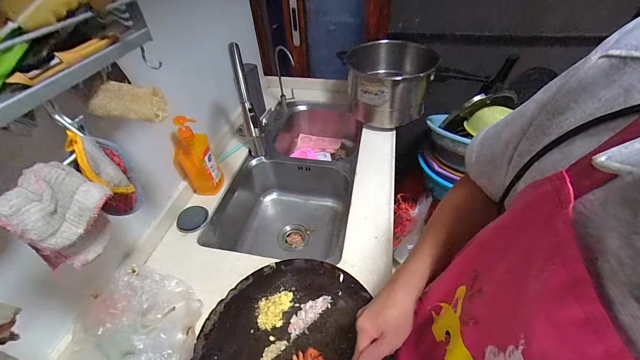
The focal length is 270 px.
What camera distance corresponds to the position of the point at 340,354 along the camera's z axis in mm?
493

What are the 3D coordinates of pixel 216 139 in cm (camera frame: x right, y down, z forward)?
(-39.4, -15.4, 103.3)

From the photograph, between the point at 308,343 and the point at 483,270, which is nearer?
the point at 483,270

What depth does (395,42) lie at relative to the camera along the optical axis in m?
1.077

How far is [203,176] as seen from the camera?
2.617 feet

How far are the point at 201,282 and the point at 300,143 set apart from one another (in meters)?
0.804

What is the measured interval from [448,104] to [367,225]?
633mm

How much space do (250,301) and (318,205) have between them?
527 mm

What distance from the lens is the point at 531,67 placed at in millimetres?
995

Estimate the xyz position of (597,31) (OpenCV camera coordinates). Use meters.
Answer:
(0.970, -0.519, 0.947)

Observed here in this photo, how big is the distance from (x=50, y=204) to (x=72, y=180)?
0.113 feet

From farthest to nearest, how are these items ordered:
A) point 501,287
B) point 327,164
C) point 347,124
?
point 347,124 → point 327,164 → point 501,287

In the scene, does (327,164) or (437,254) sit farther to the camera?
(327,164)

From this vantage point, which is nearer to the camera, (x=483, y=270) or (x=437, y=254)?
(x=483, y=270)

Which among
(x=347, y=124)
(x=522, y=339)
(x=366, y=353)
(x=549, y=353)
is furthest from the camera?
(x=347, y=124)

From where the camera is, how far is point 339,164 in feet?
3.113

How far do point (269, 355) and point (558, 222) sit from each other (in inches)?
19.37

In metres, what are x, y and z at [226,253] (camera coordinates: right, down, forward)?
(-0.236, 0.186, 0.682)

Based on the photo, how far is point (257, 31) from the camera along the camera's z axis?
3.455 ft

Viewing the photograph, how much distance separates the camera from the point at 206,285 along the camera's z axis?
0.629m

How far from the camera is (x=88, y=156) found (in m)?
0.368

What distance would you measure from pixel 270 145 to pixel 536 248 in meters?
0.904

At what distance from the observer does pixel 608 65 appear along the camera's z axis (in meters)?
0.212
